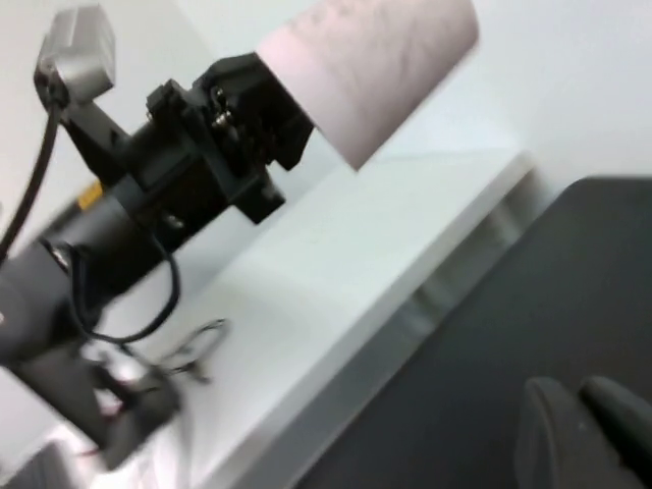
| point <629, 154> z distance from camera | 688 mm. |
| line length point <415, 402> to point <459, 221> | 296 mm. |
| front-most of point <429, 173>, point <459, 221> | Point <459, 221>. |
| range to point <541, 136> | 788 mm. |
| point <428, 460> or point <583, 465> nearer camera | Point <583, 465>. |
